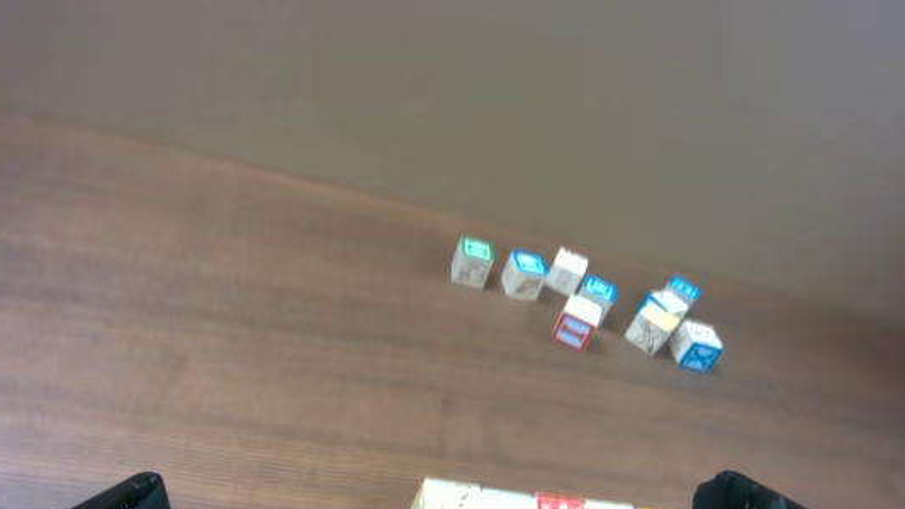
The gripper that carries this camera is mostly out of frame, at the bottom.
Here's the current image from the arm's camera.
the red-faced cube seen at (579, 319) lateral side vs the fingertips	right
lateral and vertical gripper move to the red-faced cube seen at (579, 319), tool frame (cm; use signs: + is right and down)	[11.2, 13.8]
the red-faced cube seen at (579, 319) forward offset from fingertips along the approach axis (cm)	33.4
